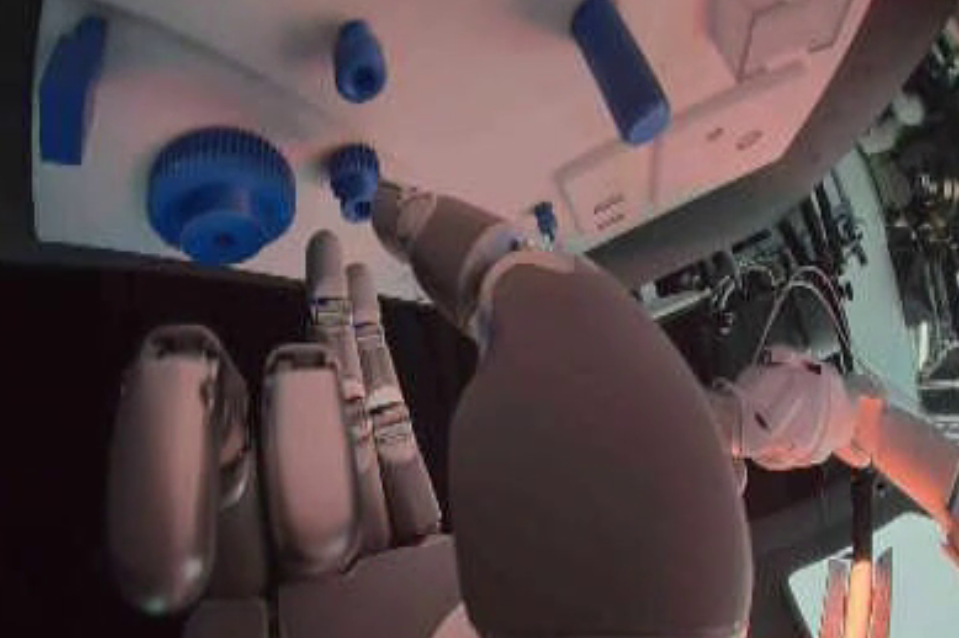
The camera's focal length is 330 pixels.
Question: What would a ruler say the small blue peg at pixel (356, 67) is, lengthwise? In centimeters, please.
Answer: Approximately 1.8 cm.

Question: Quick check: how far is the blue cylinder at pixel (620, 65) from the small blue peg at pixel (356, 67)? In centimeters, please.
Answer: They're about 7.0 cm apart.

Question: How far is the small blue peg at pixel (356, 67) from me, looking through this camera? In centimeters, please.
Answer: Estimated at 6.7 cm.

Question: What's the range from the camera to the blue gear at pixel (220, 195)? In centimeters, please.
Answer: The depth is 9.6 cm.

